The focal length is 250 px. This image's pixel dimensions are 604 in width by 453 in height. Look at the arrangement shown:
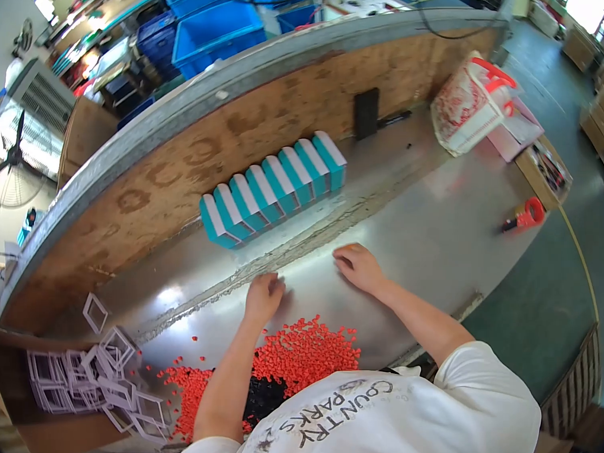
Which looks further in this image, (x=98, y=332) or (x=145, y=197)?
(x=98, y=332)

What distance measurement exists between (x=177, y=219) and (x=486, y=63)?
93.9 cm

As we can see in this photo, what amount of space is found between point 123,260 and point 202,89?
1.884 ft

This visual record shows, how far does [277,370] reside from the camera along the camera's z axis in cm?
50.7

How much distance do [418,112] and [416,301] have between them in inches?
23.57

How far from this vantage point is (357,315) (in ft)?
2.561

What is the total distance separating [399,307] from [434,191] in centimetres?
35.4

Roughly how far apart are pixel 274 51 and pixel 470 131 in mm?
537

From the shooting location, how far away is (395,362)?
48.1 cm

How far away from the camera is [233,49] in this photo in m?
1.025

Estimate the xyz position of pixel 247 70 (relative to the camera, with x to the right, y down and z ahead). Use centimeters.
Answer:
(-8.6, -24.6, 32.5)

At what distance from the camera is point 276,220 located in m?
0.635

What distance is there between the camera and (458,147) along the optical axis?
59.8 centimetres

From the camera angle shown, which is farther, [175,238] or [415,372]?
[175,238]

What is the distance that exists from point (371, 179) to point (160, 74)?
2527mm

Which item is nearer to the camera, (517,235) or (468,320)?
(517,235)

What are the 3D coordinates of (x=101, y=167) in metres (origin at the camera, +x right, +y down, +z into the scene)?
(-0.352, -0.100, 0.316)

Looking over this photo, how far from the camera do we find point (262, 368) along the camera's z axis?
1.677ft

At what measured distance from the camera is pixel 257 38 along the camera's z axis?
3.385ft

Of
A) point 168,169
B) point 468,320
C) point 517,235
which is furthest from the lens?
point 468,320

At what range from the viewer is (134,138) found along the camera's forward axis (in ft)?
1.045

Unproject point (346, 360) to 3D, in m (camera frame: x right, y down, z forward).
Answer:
(0.102, 0.308, 0.499)

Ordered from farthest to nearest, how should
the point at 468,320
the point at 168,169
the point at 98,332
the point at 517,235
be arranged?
the point at 468,320 → the point at 98,332 → the point at 517,235 → the point at 168,169
